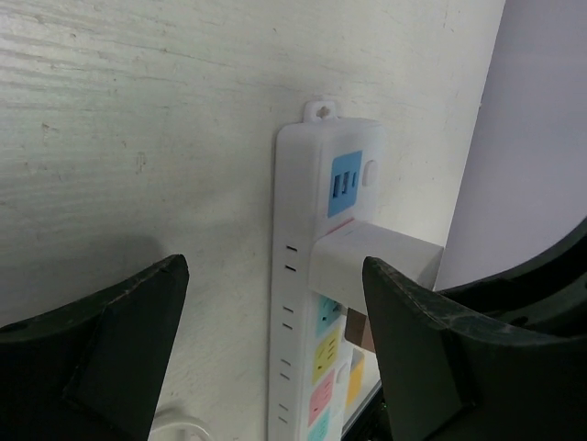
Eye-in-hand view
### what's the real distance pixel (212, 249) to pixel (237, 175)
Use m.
0.038 m

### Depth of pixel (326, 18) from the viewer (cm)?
20.1 cm

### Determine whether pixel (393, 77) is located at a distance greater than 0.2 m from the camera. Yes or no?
Yes

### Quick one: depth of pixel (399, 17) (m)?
0.273 m

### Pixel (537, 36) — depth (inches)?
21.9 in

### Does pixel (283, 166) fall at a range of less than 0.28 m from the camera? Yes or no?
Yes

